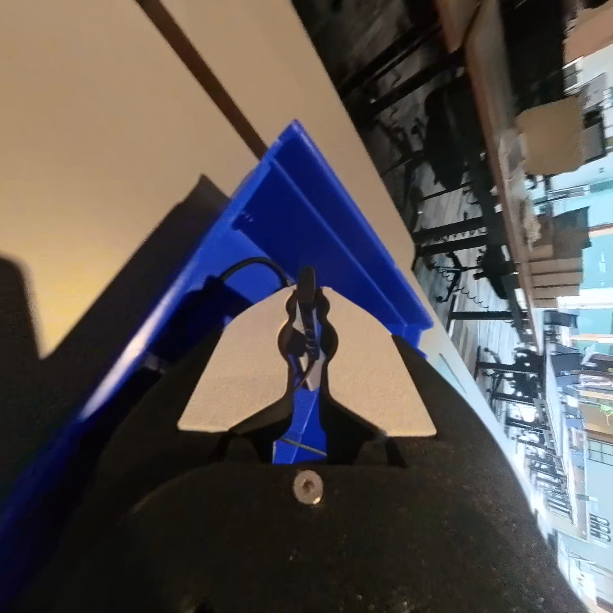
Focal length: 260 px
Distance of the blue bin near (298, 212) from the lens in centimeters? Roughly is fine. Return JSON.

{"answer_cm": 18}

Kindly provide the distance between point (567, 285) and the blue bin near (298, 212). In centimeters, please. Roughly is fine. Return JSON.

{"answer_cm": 262}

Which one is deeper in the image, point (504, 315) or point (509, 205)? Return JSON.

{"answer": "point (504, 315)"}

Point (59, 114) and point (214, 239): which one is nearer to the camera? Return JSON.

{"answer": "point (214, 239)"}

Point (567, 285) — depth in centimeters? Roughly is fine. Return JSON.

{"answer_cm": 193}

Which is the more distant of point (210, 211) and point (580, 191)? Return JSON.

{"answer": "point (580, 191)"}

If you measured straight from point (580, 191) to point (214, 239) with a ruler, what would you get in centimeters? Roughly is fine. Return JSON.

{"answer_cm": 412}

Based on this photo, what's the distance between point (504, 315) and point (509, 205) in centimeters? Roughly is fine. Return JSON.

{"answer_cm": 158}

